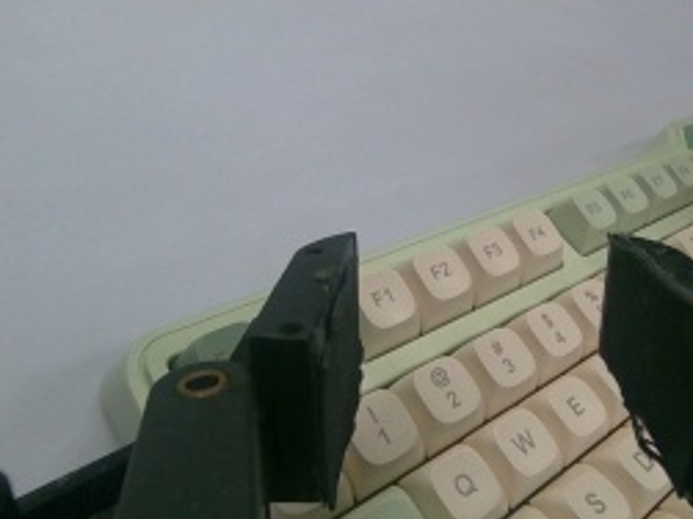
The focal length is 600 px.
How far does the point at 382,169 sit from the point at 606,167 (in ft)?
0.376

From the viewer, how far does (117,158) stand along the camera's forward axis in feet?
0.720

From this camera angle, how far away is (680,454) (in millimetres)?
73

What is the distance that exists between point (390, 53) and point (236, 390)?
0.270 m

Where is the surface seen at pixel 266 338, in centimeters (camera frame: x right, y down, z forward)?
(-0.9, 0.9, 7.3)

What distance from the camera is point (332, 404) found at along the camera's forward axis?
0.079 meters

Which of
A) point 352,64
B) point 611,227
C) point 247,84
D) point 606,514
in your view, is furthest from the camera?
point 352,64

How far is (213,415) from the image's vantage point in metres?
0.067

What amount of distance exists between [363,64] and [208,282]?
0.158m

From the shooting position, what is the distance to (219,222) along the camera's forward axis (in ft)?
0.676

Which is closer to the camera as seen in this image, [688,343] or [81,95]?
[688,343]

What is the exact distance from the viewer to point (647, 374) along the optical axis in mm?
84

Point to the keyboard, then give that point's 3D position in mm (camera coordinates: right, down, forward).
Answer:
(556,343), at (53, 21, 147)

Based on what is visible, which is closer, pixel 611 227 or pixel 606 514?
pixel 606 514

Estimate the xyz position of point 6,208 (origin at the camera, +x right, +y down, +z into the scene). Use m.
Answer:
(-0.101, -0.015, 0.195)

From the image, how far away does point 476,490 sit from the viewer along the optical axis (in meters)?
0.119

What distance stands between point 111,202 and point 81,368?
0.063m

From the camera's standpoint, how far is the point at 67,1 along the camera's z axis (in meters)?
0.286
